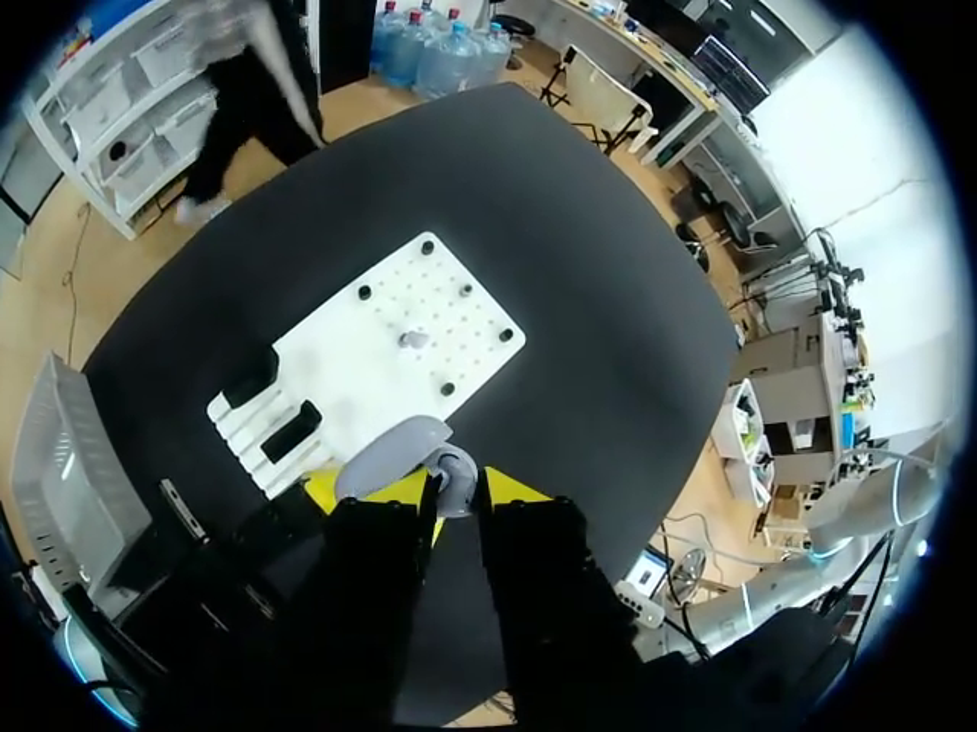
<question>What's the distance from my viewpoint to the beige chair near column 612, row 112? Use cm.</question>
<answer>Measured from the camera, the beige chair near column 612, row 112 is 94.3 cm away.</answer>
